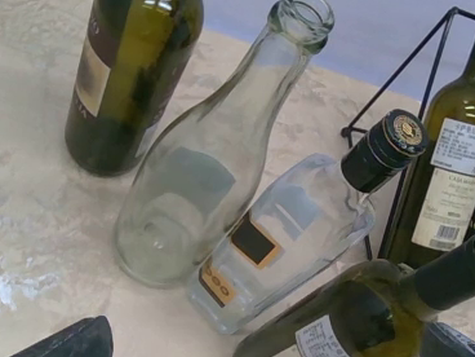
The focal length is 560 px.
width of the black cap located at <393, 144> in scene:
2.7 centimetres.
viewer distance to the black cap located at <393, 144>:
30.0 centimetres.
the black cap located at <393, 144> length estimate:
5.2 centimetres.
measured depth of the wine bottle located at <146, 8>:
36.2 centimetres.
